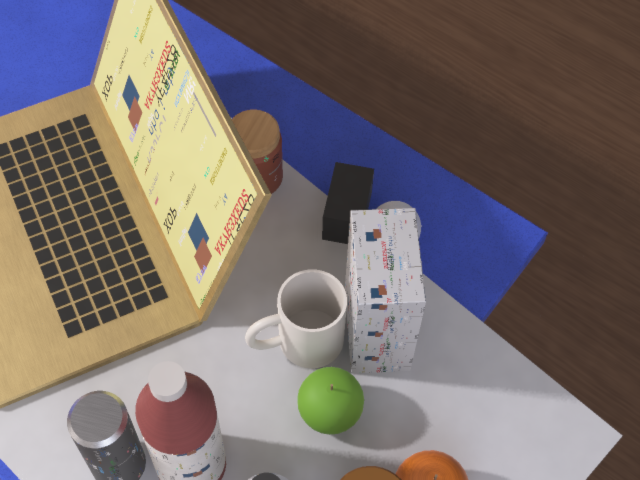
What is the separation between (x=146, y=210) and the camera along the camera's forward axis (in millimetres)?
1177

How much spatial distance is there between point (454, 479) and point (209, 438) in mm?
231

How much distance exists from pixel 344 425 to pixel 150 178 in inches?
13.71

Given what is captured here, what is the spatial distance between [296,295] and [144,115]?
0.26m

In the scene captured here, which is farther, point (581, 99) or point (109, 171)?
point (581, 99)

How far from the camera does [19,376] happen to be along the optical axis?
107.8cm

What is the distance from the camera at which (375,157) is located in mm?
1233

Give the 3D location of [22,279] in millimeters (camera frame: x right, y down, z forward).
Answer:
(-317, 42, 1132)

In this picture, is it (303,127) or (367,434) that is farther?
(303,127)

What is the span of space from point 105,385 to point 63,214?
206 mm

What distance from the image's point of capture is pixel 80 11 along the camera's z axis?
1.34 m

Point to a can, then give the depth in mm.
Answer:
(106, 437), 921 mm

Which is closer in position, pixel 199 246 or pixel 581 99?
pixel 199 246

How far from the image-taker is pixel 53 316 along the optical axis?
1.11 metres

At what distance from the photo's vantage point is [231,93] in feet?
4.19

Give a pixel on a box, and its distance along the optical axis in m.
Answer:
(383, 289), 0.964 m

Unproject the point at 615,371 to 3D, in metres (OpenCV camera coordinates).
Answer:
(0.554, 0.246, 1.993)

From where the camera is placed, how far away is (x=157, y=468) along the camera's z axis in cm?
98.3

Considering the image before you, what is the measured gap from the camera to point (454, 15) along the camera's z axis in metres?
2.42
